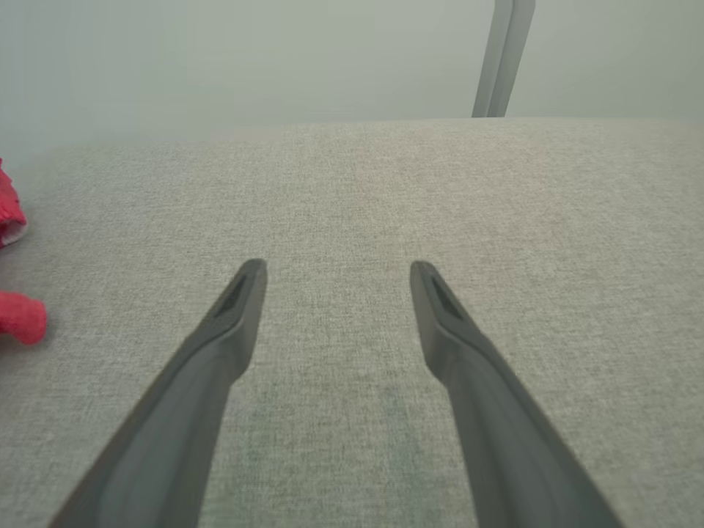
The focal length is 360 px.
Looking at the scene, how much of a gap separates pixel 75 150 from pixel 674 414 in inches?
17.80

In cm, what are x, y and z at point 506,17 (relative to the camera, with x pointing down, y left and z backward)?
(-39.9, -25.0, -57.2)

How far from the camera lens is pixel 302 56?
57.1cm

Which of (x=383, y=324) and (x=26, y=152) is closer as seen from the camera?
(x=383, y=324)

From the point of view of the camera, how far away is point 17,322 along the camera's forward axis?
13.3 centimetres

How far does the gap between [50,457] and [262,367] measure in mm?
81

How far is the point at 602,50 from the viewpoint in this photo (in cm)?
62.3

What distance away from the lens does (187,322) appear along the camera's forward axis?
0.160 m

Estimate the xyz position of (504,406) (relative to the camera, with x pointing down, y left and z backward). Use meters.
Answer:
(0.026, -0.028, -0.067)

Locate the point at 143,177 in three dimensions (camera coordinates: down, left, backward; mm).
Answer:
(-65, 158, -257)

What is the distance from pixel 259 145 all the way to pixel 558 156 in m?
0.238

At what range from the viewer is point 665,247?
0.654ft

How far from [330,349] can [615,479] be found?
107 mm

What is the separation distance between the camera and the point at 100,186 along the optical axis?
25.1 cm

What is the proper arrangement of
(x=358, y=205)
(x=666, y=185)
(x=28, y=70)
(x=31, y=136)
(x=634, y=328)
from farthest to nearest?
(x=31, y=136), (x=28, y=70), (x=666, y=185), (x=358, y=205), (x=634, y=328)

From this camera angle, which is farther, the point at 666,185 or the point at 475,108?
the point at 475,108

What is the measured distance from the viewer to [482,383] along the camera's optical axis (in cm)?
7.1

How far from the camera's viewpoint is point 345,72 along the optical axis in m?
0.595

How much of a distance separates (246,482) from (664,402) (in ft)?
0.511

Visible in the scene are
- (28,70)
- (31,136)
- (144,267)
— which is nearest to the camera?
(144,267)

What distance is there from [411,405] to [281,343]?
0.058 metres

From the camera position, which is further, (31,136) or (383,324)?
(31,136)

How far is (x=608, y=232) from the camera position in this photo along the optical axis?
0.680ft
